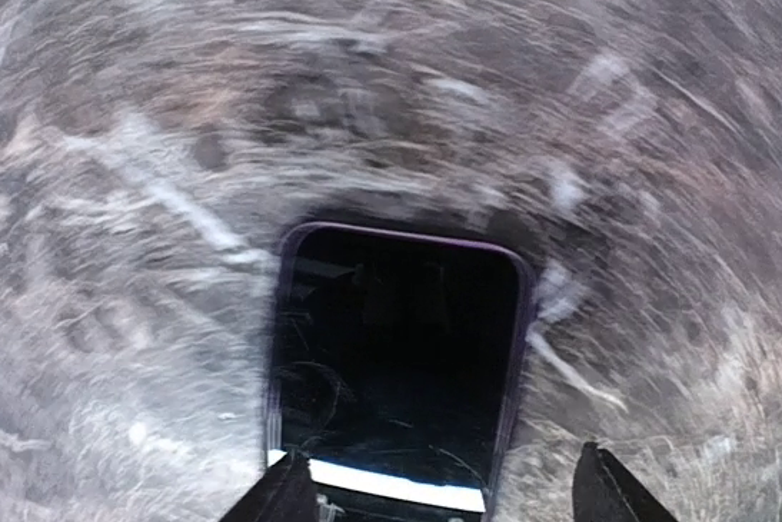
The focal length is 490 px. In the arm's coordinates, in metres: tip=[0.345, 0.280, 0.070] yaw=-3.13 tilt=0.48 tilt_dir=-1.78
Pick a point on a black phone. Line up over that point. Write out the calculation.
Black phone: at (402, 323)
Spot straight below the gripper: (427, 398)
Error right in the picture ≈ -0.008 m
Error up in the picture ≈ 0.024 m
Picture right, in the arm's axes = (cos(yaw), sin(yaw)) = (cos(-3.13), sin(-3.13)) = (-1.000, -0.012)
Picture up, in the arm's axes = (-sin(yaw), cos(yaw)) = (0.012, -1.000)
Move = error right × picture right + error up × picture up = -0.008 × (-1.000, -0.012) + 0.024 × (0.012, -1.000) = (0.008, -0.024) m
New position = tip + move = (0.345, 0.280) + (0.008, -0.024) = (0.353, 0.256) m
Distance to move = √(0.008² + (-0.024)²) = 0.025 m
Lined up already (within 0.02 m)? 0.025 ≥ 0.02, so no
